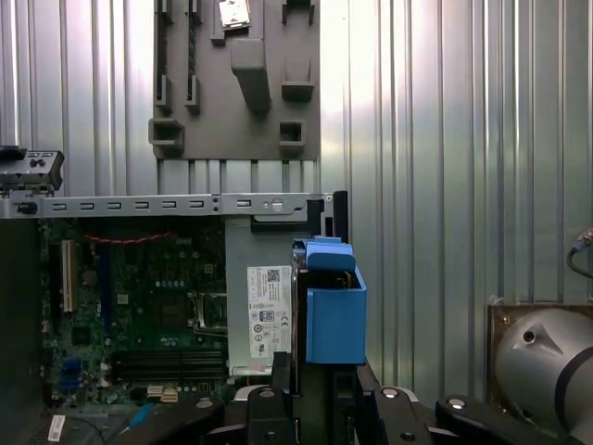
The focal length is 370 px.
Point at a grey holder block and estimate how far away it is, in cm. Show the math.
Pixel: (247, 51)
Endpoints: (237, 76), (267, 73)
Apparent size = √((267 − 237)² + (76 − 73)²) = 30 px
Actual size ≈ 2.8 cm
Depth = focal length × actual size ÷ apparent size = 370 × 2.8 ÷ 30 = 34.5 cm
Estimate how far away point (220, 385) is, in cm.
45.0
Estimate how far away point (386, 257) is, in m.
0.47
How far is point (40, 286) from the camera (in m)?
0.44
